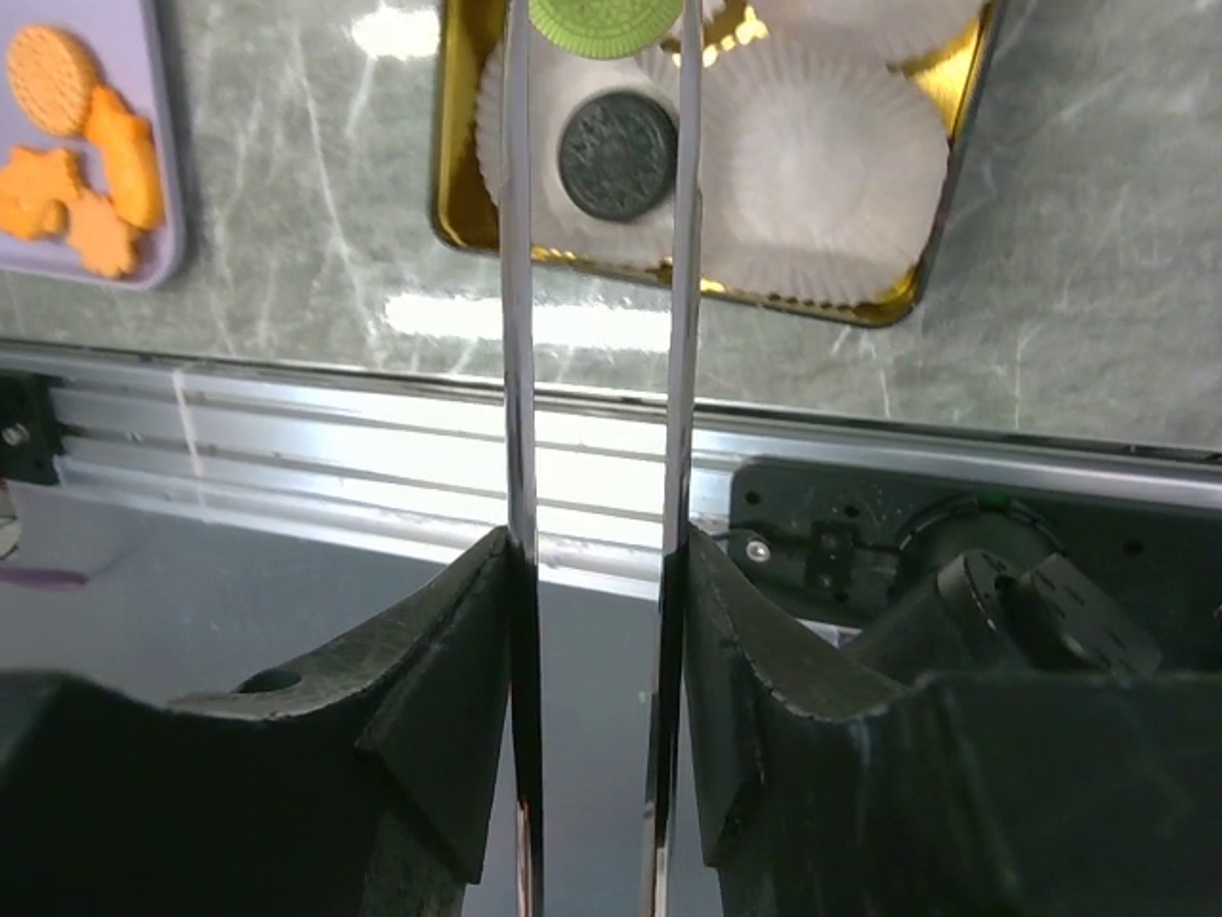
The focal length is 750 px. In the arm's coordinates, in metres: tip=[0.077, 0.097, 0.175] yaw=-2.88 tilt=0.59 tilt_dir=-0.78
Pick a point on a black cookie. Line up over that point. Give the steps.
Black cookie: at (617, 153)
Spot straight below the gripper: (753, 348)
Gap right in the picture ≈ -0.052 m
Gap up in the picture ≈ 0.073 m
Picture right, in the arm's axes = (cos(yaw), sin(yaw)) = (cos(-2.88), sin(-2.88)) = (-0.966, -0.259)
Picture up, in the arm's axes = (-sin(yaw), cos(yaw)) = (0.259, -0.966)
Move = gap right · picture right + gap up · picture up = -0.052 · (-0.966, -0.259) + 0.073 · (0.259, -0.966) = (0.069, -0.057) m
New position = tip + move = (0.077, 0.097) + (0.069, -0.057) = (0.146, 0.040) m
Length of the move = √(0.069² + (-0.057)²) = 0.089 m
Lined up to begin with (within 0.02 m)? 0.089 ≥ 0.02, so no
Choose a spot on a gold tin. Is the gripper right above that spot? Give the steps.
Gold tin: at (455, 128)
Spot straight below the gripper: (753, 348)
Gap right in the picture ≈ -0.106 m
Gap up in the picture ≈ 0.081 m
Picture right, in the arm's axes = (cos(yaw), sin(yaw)) = (cos(-2.88), sin(-2.88)) = (-0.966, -0.259)
Picture up, in the arm's axes = (-sin(yaw), cos(yaw)) = (0.259, -0.966)
Move = gap right · picture right + gap up · picture up = -0.106 · (-0.966, -0.259) + 0.081 · (0.259, -0.966) = (0.123, -0.051) m
New position = tip + move = (0.077, 0.097) + (0.123, -0.051) = (0.200, 0.046) m
Length of the move = √(0.123² + (-0.051)²) = 0.133 m
Lined up (within 0.02 m)? 0.133 ≥ 0.02, so no
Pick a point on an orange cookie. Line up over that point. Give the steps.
Orange cookie: at (117, 132)
Spot straight below the gripper: (753, 348)
Gap right in the picture ≈ -0.294 m
Gap up in the picture ≈ 0.084 m
Picture right, in the arm's axes = (cos(yaw), sin(yaw)) = (cos(-2.88), sin(-2.88)) = (-0.966, -0.259)
Picture up, in the arm's axes = (-sin(yaw), cos(yaw)) = (0.259, -0.966)
Move = gap right · picture right + gap up · picture up = -0.294 · (-0.966, -0.259) + 0.084 · (0.259, -0.966) = (0.306, -0.005) m
New position = tip + move = (0.077, 0.097) + (0.306, -0.005) = (0.383, 0.092) m
Length of the move = √(0.306² + (-0.005)²) = 0.306 m
Lined up to begin with (within 0.02 m)? 0.306 ≥ 0.02, so no
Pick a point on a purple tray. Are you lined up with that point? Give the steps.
Purple tray: at (142, 81)
Spot straight below the gripper: (753, 348)
Gap right in the picture ≈ -0.290 m
Gap up in the picture ≈ 0.105 m
Picture right, in the arm's axes = (cos(yaw), sin(yaw)) = (cos(-2.88), sin(-2.88)) = (-0.966, -0.259)
Picture up, in the arm's axes = (-sin(yaw), cos(yaw)) = (0.259, -0.966)
Move = gap right · picture right + gap up · picture up = -0.290 · (-0.966, -0.259) + 0.105 · (0.259, -0.966) = (0.307, -0.026) m
New position = tip + move = (0.077, 0.097) + (0.307, -0.026) = (0.384, 0.071) m
Length of the move = √(0.307² + (-0.026)²) = 0.308 m
Lined up (within 0.02 m)? 0.308 ≥ 0.02, so no
